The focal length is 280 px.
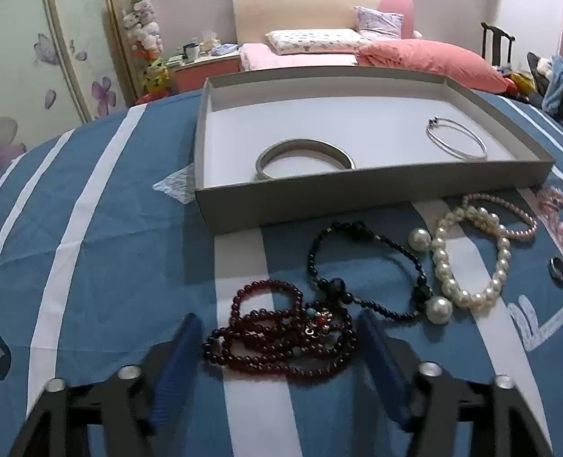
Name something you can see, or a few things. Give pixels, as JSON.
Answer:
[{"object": "dark red bead string", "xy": [281, 333]}]

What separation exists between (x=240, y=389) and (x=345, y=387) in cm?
4.5

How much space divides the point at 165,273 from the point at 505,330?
0.645 feet

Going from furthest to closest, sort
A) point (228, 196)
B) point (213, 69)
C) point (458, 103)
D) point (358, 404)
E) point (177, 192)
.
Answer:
point (213, 69), point (458, 103), point (177, 192), point (228, 196), point (358, 404)

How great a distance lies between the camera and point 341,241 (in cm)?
15.5

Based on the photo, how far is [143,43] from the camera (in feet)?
4.694

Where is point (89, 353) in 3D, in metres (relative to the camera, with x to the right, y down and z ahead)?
(-0.103, 0.065, 0.110)

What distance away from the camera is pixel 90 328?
120 mm

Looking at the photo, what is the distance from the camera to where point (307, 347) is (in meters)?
0.113

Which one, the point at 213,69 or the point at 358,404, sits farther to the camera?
the point at 213,69

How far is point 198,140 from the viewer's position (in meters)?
0.174

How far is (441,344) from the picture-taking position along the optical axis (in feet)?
0.360

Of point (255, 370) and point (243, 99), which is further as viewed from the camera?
point (243, 99)

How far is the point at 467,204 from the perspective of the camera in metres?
0.172

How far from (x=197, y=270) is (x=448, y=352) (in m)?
0.139

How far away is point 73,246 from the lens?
0.162 m

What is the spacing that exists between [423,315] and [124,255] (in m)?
0.176

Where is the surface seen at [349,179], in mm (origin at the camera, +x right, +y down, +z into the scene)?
(36, -27, 144)
